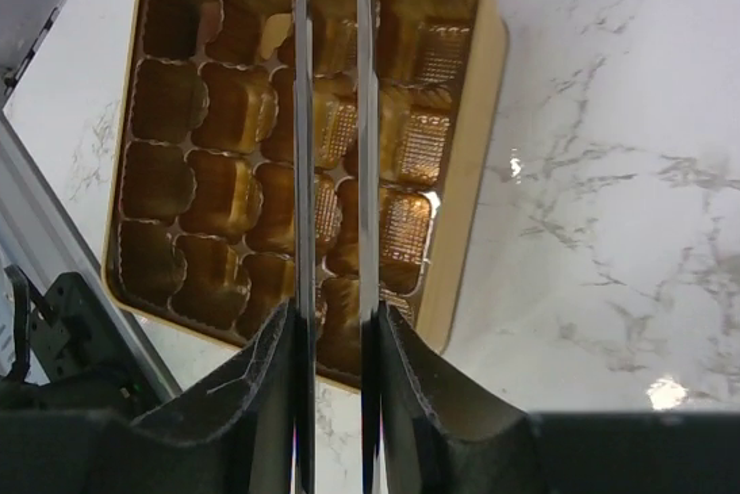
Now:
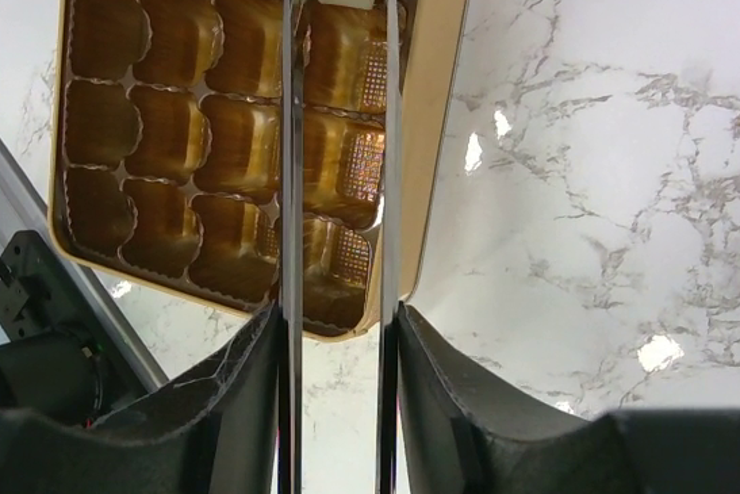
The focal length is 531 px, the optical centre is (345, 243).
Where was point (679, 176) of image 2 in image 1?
[700, 251]
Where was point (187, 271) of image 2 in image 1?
[235, 324]
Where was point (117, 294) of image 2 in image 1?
[155, 337]
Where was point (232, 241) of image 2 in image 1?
[273, 294]
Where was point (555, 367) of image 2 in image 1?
hidden
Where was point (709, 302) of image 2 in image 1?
[730, 370]
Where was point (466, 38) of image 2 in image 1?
[499, 115]
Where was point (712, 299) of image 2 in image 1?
[732, 367]
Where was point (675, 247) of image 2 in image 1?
[696, 316]
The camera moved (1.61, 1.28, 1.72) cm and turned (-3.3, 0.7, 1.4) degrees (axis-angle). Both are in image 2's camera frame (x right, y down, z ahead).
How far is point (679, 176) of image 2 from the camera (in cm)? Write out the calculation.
Same point in image 1: (700, 251)
Lens distortion: small
With the camera's turn undone = (700, 251) rotated by (3.3, -0.7, -1.4) degrees = (691, 212)
Parallax in y = 212 − 176 = 36 px
Pixels from centre = 212 − 243 = -31 px
Depth = (focal length × move down − pixels from centre × move ahead) ÷ parallax = (531 × 1.28 − (-31) × 1.72) ÷ 36 = (679.68 − (-53.32)) ÷ 36 = 733 ÷ 36 = 20.4 cm
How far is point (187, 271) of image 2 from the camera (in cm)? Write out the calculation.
Same point in image 1: (235, 324)
Lens distortion: small
With the camera's turn undone = (235, 324) rotated by (3.3, -0.7, -1.4) degrees = (231, 296)
Parallax in x = 231 − 187 = 44 px
Pixels from centre = 231 − 345 = -114 px
Depth = (focal length × move right − pixels from centre × move ahead) ÷ parallax = (531 × 1.61 − (-114) × 1.72) ÷ 44 = (854.91 − (-196.08)) ÷ 44 = 1050.99 ÷ 44 = 23.9 cm
